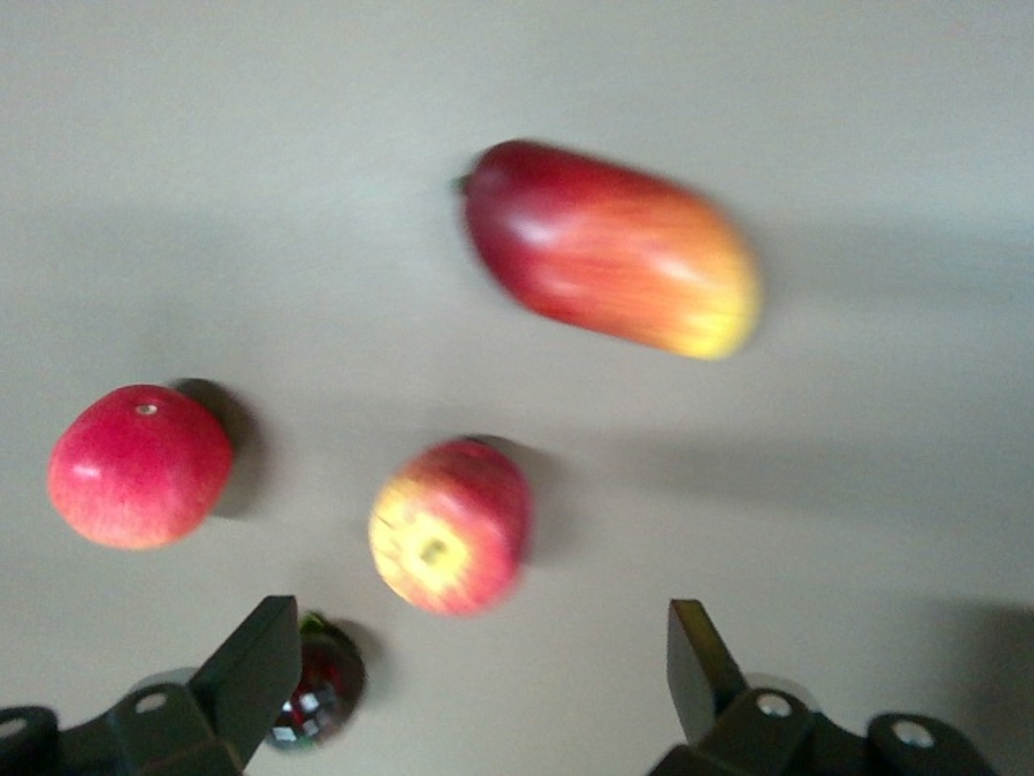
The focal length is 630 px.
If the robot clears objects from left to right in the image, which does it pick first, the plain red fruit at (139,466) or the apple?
the plain red fruit
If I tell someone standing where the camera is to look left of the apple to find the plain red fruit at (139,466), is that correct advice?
yes
